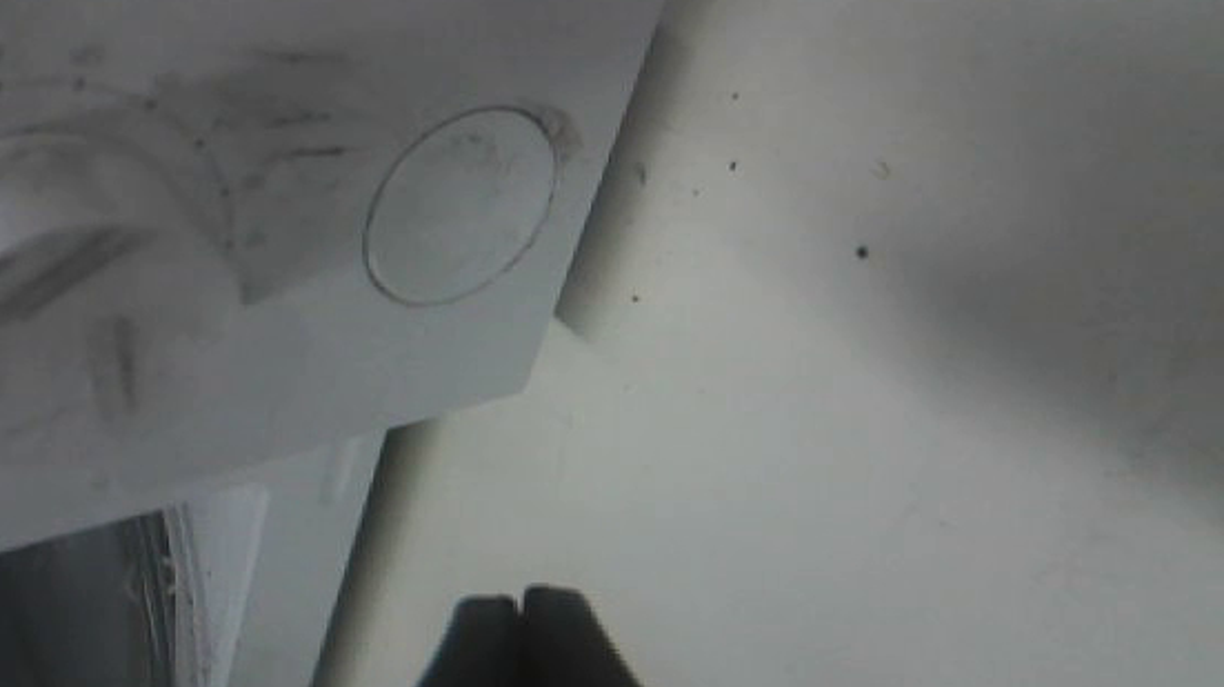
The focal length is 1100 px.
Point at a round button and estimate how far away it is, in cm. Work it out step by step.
Location: (460, 205)
Edge pixels: (380, 287), (541, 127)
Size in the image = sqrt((541 - 380)^2 + (287 - 127)^2) = 227 px
Actual size ≈ 3.5 cm
Distance = focal length * actual size / size in the image = 1100 * 3.5 / 227 = 17.0 cm
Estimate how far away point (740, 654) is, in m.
0.207
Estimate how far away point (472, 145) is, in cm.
16.4
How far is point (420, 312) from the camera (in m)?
0.182
